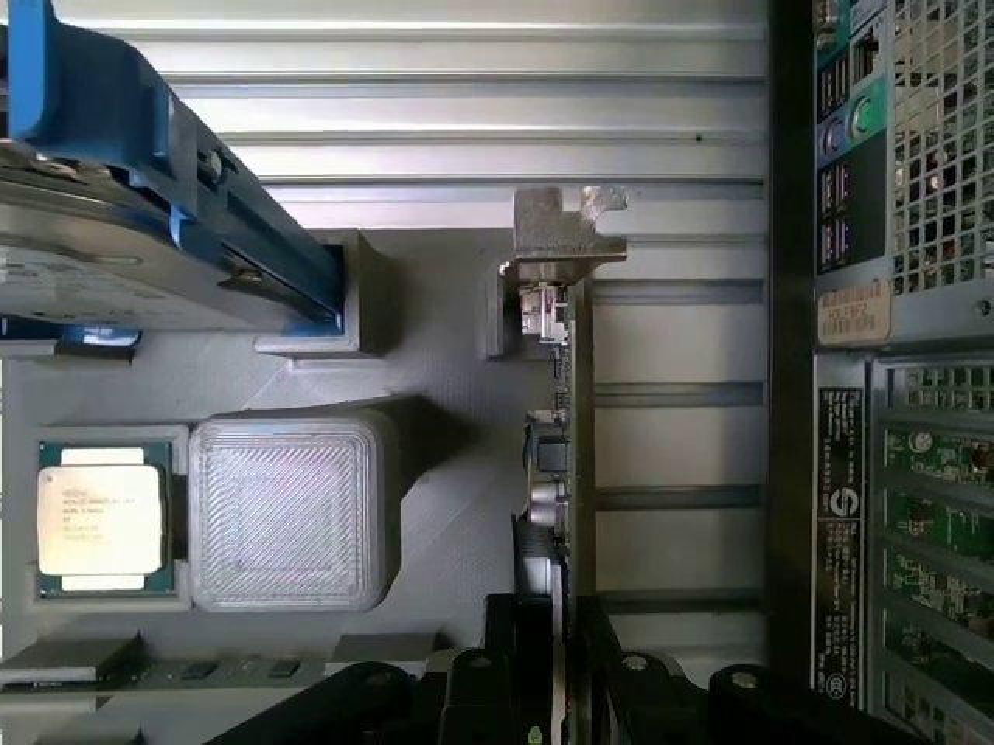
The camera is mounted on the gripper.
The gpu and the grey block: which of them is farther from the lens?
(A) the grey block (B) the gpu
B

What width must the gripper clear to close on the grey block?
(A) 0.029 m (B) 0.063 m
A

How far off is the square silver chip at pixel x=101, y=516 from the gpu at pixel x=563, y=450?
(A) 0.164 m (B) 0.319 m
A

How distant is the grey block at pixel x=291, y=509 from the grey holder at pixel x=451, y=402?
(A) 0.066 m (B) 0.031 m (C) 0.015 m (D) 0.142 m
D

